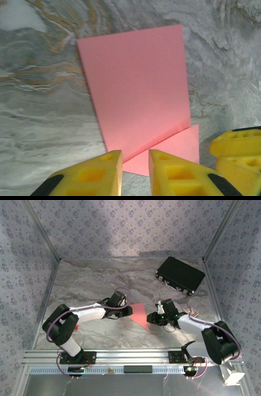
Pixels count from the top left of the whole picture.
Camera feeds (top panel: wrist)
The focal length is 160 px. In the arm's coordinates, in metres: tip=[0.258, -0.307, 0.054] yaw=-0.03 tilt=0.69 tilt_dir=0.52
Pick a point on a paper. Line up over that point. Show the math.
Paper: at (136, 89)
Spot straight below the gripper: (105, 138)
Offset right in the picture ≈ 0.029 m
Offset up in the picture ≈ 0.038 m
Picture right, in the arm's axes = (cos(yaw), sin(yaw)) = (cos(-0.03), sin(-0.03)) = (1.000, -0.030)
Picture up, in the arm's axes = (-sin(yaw), cos(yaw)) = (0.030, 1.000)
Move = offset right * picture right + offset up * picture up = 0.029 * (1.000, -0.030) + 0.038 * (0.030, 1.000) = (0.030, 0.037) m
Goal = tip + move = (0.258, -0.307) + (0.030, 0.037) = (0.288, -0.270) m
Distance to move = sqrt(0.030^2 + 0.037^2) = 0.048 m
Lined up to begin with (within 0.02 m)? 0.048 >= 0.02, so no
